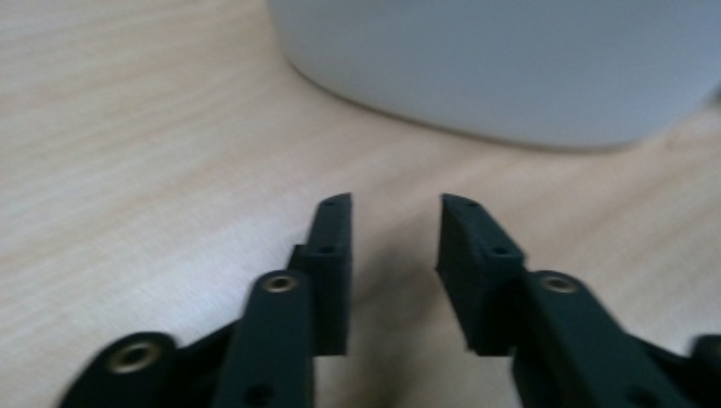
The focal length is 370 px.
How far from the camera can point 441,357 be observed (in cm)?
10.3

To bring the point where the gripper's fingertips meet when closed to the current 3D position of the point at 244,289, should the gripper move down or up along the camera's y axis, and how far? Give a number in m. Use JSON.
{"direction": "down", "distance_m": 0.019}

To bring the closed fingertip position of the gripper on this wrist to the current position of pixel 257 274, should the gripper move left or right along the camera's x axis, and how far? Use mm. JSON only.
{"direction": "left", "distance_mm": 42}

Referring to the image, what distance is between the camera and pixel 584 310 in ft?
0.20

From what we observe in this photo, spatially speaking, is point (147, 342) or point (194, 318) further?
point (194, 318)

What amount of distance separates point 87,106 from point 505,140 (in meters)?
0.17

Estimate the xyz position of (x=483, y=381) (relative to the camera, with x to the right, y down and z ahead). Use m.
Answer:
(0.033, 0.048, 0.100)

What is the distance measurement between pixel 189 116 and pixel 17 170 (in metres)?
0.07

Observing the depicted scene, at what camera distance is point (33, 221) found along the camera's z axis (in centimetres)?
12.8

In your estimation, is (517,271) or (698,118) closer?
(517,271)

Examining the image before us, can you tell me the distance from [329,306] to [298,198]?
0.06 metres

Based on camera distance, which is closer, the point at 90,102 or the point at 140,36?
the point at 90,102

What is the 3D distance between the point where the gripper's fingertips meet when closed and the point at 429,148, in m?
0.04

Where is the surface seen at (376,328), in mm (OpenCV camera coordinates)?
(5, 36, 107)

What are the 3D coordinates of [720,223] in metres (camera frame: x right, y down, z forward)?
(0.121, 0.006, 0.124)

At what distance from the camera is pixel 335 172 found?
0.450 feet

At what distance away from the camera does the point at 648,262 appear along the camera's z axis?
11.7cm

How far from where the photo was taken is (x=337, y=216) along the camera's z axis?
8.7 centimetres

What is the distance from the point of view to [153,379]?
54 millimetres

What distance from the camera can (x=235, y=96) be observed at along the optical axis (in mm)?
160

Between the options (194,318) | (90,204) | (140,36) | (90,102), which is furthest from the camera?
(140,36)

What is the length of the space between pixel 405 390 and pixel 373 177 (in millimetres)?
71

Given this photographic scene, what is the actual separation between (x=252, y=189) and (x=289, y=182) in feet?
0.04

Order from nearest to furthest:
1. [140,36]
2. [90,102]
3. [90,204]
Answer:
[90,204] < [90,102] < [140,36]

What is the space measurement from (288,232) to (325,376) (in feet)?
0.15

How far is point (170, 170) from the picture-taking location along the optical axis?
0.455 ft

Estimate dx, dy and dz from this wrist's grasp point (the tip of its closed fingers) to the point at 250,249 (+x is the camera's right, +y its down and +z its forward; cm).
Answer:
(-4.6, 0.7, 0.8)
